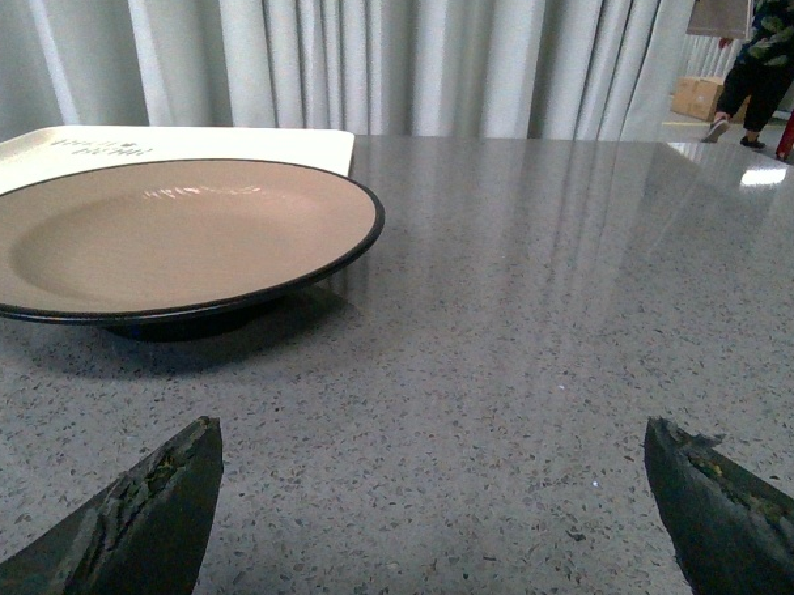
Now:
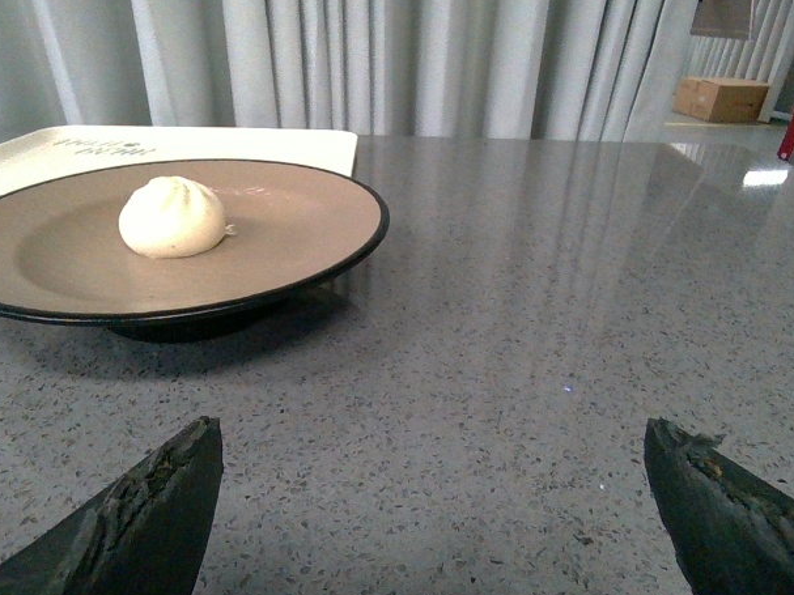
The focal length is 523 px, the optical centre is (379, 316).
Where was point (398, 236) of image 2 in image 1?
[394, 235]
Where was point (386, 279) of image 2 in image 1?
[382, 278]
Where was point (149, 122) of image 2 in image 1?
[147, 122]
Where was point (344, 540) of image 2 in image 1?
[338, 537]
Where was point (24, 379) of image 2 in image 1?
[19, 379]
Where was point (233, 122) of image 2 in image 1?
[230, 122]
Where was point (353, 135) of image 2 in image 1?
[350, 134]
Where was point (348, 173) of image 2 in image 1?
[345, 172]
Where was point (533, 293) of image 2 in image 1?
[528, 292]
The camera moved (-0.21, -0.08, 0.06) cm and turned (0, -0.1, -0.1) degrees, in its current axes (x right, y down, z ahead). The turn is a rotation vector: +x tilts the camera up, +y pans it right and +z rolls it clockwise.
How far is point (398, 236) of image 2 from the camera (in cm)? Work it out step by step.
Same point in image 1: (394, 235)
Lens distortion: small
With the camera's turn undone = (394, 235) rotated by (0, 0.1, 0.1) degrees = (395, 235)
Parallax in x = 395 − 398 = -3 px, too small to triangulate
Depth by eye ≈ 38.9 cm
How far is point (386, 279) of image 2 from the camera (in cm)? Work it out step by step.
Same point in image 1: (382, 278)
Lens distortion: small
With the camera's turn undone = (382, 278) rotated by (0, 0.1, 0.1) degrees = (383, 278)
Parallax in x = 383 − 386 = -3 px, too small to triangulate
Depth by eye ≈ 32.5 cm
